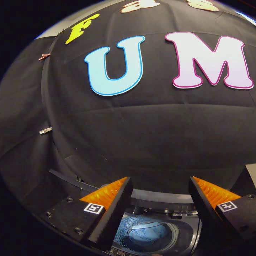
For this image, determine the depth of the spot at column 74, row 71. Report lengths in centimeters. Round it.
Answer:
Roughly 56 cm from the viewpoint.
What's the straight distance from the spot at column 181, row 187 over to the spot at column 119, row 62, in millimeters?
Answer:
Approximately 872 mm.
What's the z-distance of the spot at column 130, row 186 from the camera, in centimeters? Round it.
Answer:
13 cm, roughly.
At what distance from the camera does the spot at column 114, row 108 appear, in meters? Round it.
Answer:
The depth is 0.55 m.
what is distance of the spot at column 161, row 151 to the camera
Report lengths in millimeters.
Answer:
Approximately 535 mm.
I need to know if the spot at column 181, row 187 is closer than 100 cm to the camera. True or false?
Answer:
true
